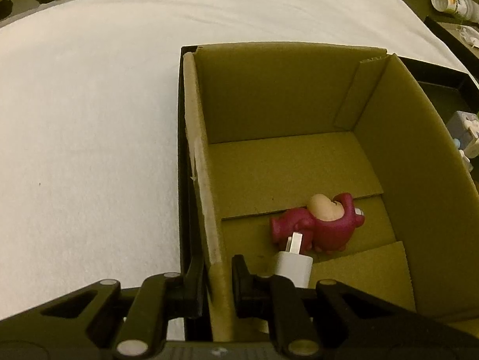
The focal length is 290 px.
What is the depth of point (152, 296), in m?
0.082
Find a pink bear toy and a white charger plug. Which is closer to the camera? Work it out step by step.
Pink bear toy: pixel (325, 224), depth ~ 17.6 cm
White charger plug: pixel (295, 264), depth ~ 15.3 cm
Comparison: 15.3 < 17.6
Closer to the camera: white charger plug
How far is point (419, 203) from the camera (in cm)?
17.3
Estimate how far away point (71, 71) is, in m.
0.302
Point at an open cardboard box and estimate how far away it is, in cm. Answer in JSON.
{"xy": [301, 95], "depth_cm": 20.7}
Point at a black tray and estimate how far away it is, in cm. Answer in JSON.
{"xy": [458, 87], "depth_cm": 30.8}
